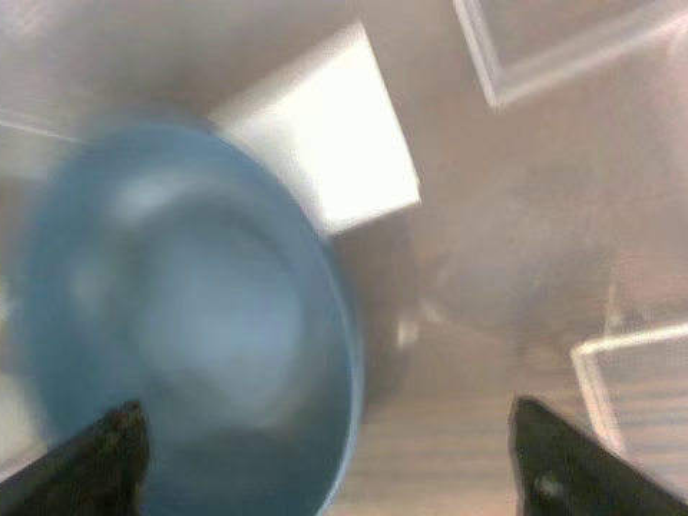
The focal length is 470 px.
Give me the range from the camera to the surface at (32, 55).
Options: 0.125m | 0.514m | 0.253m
0.253m

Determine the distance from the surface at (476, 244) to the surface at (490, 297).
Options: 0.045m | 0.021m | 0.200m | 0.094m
0.021m

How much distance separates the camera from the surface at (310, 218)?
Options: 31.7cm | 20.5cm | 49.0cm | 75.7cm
20.5cm

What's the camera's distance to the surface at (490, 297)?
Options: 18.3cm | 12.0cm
18.3cm

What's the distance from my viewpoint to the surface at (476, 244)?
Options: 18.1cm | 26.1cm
18.1cm

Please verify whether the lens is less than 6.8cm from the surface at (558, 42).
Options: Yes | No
No

